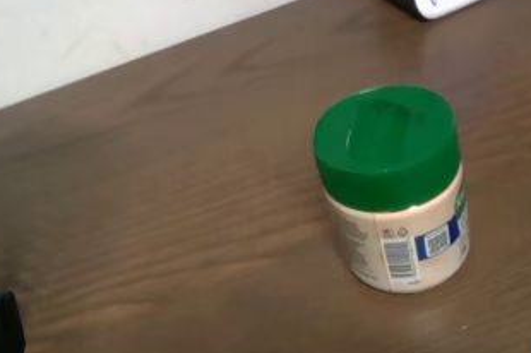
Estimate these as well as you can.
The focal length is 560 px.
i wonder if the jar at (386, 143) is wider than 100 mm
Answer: nope
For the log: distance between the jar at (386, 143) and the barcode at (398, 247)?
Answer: They're about 50 mm apart.
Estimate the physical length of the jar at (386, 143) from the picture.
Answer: Somewhere around 101 mm.
